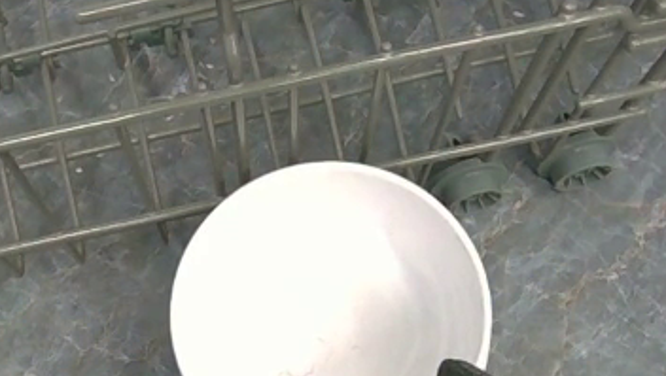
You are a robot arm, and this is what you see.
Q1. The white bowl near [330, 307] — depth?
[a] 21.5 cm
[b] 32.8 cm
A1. b

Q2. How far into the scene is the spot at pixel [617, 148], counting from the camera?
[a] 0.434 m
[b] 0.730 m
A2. a

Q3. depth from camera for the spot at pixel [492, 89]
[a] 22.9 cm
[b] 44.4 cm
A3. b

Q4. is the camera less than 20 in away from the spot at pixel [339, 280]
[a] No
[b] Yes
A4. b

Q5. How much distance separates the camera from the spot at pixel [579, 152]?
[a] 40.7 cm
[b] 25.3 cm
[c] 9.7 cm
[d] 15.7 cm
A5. a

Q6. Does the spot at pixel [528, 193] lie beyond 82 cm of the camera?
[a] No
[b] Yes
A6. a

